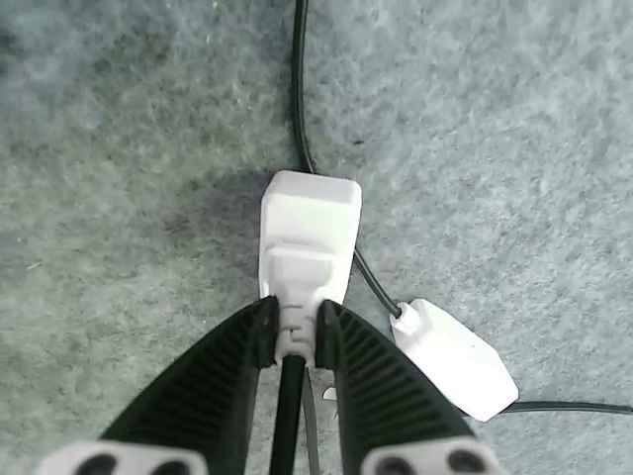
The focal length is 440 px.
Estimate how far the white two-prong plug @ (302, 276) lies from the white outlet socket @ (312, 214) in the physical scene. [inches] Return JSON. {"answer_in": 0.7}
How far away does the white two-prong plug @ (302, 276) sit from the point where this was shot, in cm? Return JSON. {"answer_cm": 12.9}
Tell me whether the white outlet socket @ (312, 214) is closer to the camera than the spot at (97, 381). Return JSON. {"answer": true}
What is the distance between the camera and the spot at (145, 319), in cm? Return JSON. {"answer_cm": 16.7}
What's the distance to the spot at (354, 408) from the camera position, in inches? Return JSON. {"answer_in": 3.5}
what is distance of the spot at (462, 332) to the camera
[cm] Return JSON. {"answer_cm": 18.6}
